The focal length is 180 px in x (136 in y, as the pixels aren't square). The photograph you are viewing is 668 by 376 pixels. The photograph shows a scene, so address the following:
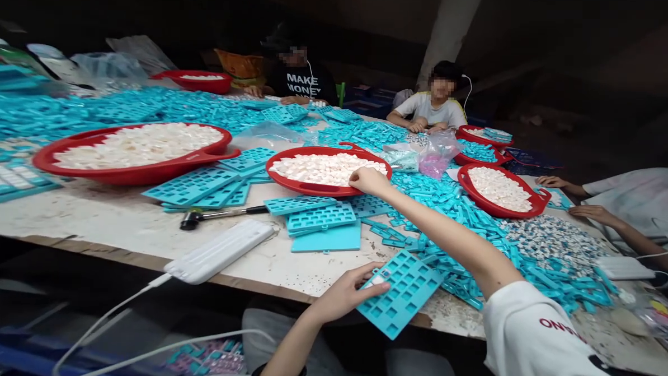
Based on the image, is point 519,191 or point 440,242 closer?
point 440,242

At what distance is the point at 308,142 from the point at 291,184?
43.7 cm

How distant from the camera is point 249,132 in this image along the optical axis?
0.898 m

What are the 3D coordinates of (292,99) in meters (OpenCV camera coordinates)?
(-0.238, -0.722, 1.238)

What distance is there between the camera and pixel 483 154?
0.638 meters

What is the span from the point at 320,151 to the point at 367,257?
1.433 feet

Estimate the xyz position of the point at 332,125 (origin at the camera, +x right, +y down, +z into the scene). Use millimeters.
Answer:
(-5, -443, 1000)

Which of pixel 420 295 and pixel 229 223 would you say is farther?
pixel 229 223

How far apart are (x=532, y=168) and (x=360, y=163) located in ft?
2.829

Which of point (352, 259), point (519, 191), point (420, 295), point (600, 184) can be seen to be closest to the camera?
point (420, 295)

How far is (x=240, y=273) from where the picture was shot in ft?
1.348

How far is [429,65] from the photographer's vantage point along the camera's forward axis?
5.959 ft

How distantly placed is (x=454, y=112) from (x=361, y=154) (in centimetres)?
94.8

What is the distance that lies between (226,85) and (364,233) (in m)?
1.471

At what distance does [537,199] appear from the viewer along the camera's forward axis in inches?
15.72

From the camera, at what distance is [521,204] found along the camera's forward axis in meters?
0.403

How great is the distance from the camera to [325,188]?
450 mm

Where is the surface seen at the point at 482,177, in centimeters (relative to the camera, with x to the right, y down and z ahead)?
(49.5, -4.6, 48.7)

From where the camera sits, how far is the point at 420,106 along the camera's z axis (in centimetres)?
108.8

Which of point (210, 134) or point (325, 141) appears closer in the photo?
point (210, 134)

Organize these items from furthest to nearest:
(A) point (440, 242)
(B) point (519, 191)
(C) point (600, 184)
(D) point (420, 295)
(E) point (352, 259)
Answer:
1. (C) point (600, 184)
2. (B) point (519, 191)
3. (E) point (352, 259)
4. (D) point (420, 295)
5. (A) point (440, 242)

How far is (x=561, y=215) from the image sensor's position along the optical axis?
431 millimetres

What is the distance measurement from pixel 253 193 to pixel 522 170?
1110 mm
